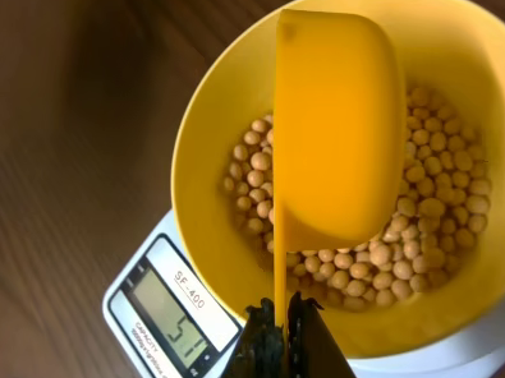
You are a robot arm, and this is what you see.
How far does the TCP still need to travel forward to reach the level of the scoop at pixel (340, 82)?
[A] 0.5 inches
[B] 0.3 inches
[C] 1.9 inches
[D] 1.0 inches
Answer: [D] 1.0 inches
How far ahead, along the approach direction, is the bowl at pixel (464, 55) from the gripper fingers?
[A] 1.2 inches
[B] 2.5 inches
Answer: [B] 2.5 inches
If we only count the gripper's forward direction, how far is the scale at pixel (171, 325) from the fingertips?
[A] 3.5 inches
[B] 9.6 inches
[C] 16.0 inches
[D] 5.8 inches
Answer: [A] 3.5 inches
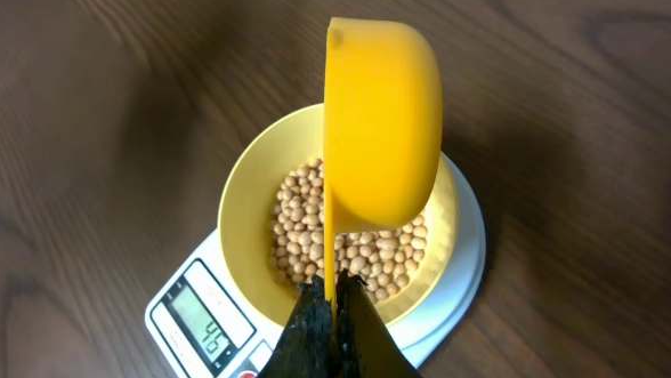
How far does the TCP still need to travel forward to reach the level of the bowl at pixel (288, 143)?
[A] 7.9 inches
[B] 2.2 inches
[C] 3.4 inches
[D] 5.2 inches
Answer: [D] 5.2 inches
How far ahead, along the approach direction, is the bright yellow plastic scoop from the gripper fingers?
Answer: 0.7 inches
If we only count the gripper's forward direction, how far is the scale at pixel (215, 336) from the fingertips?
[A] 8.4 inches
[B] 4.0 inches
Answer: [B] 4.0 inches
